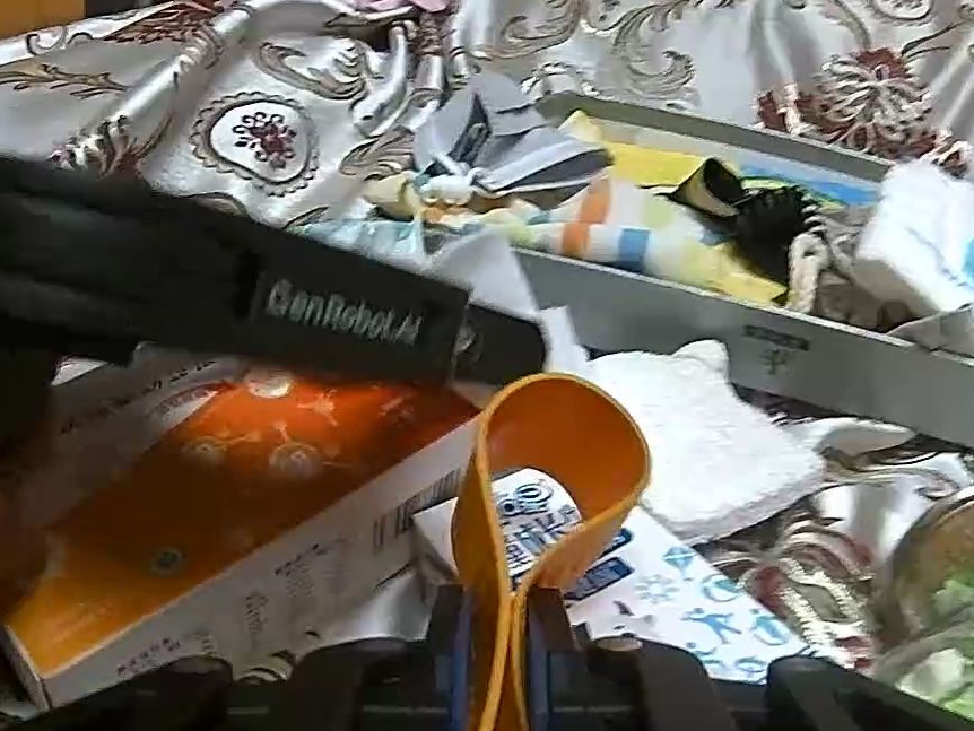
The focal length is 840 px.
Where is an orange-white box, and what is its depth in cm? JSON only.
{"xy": [269, 510], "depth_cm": 17.5}
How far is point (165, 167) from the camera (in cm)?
34.6
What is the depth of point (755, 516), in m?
0.216
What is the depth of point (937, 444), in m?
0.288
